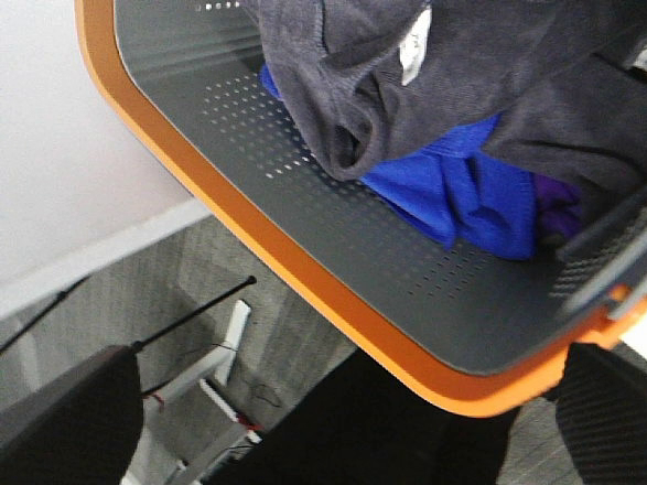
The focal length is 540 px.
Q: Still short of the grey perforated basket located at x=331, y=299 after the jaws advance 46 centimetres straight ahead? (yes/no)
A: no
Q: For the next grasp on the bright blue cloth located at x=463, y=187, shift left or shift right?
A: right
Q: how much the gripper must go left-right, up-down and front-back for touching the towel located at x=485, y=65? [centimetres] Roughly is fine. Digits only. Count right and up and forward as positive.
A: [8, 6, 22]
